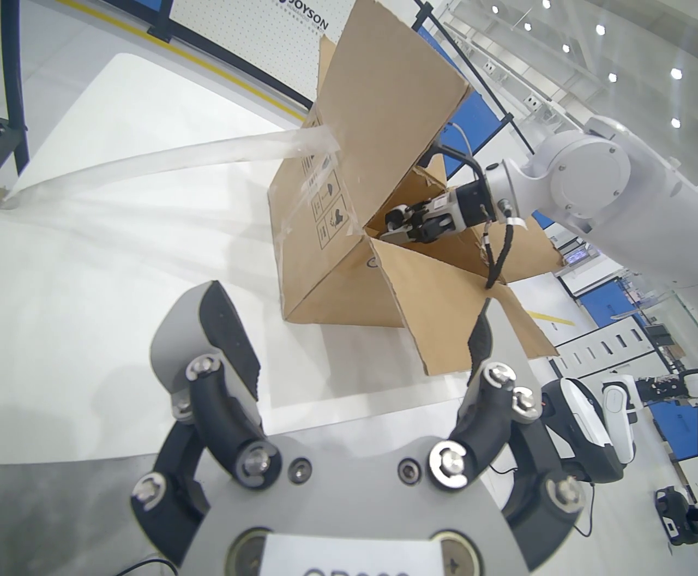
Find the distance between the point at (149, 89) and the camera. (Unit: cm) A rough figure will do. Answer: 38
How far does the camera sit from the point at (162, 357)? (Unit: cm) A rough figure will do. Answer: 8
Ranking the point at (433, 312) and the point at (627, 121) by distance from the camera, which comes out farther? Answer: point at (627, 121)
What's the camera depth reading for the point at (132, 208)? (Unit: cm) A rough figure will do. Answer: 27
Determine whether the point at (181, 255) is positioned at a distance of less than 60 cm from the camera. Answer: yes
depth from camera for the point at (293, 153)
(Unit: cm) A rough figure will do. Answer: 25
